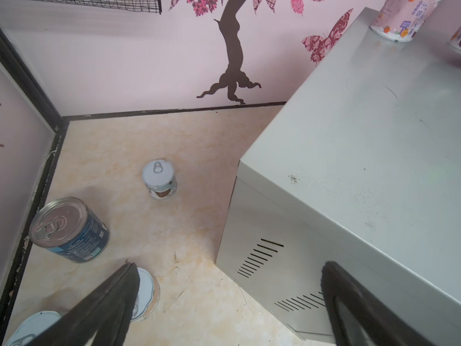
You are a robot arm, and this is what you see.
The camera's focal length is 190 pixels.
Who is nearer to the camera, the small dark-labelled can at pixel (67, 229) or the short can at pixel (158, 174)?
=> small dark-labelled can
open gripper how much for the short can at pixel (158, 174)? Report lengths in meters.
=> 0.071
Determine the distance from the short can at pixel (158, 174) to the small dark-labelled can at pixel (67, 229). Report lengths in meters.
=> 0.192
